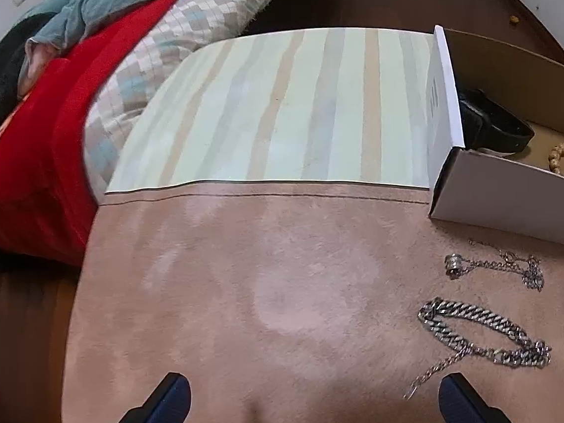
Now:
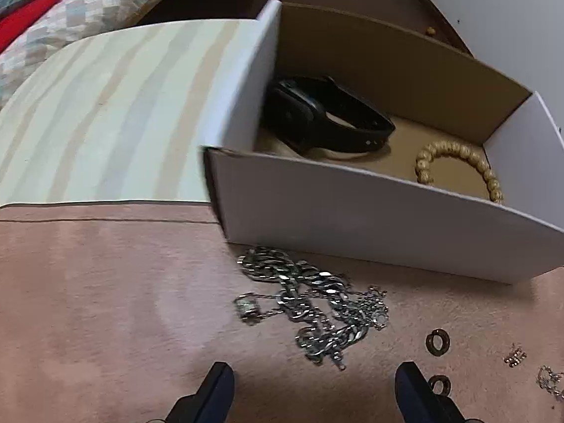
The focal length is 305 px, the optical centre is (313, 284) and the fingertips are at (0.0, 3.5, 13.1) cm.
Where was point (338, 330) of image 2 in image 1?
[512, 287]
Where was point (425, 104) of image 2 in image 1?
[550, 112]
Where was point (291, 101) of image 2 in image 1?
[466, 111]
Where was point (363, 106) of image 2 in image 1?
[508, 115]
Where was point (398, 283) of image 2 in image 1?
[545, 254]
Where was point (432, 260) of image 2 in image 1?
out of view
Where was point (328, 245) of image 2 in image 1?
[503, 223]
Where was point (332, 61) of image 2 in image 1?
[479, 75]
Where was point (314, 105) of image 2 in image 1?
[482, 115]
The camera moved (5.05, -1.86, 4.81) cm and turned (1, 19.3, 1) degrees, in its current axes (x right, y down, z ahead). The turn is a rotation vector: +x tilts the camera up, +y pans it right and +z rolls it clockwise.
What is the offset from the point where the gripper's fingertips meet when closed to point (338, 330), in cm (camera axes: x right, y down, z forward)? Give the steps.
Match in image 1: (512, 287)
Lens distortion: too large to triangulate
Depth by eye ≈ 14.0 cm
Right of the camera = (x - centre x) × depth / focal length = (338 - 313) × 14.0 / 305 = 1.1 cm
Down from the camera = (y - centre y) × depth / focal length = (330 - 284) × 14.0 / 305 = 2.1 cm
Offset = (right, down, depth) - fingertips = (1.1, 2.1, 14.0) - (0.0, 3.5, 13.1) = (1.1, -1.4, 0.9) cm
Between the fingers? maybe
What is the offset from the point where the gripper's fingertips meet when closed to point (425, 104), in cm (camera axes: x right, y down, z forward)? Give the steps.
Match in image 1: (550, 112)
Lens distortion: too large to triangulate
Depth by eye ≈ 17.1 cm
Right of the camera ≈ 7.7 cm
Down from the camera ≈ -12.3 cm
Offset = (right, down, depth) - fingertips = (7.7, -12.3, 17.1) - (0.0, 3.5, 13.1) = (7.7, -15.8, 4.0) cm
Between the fingers? no
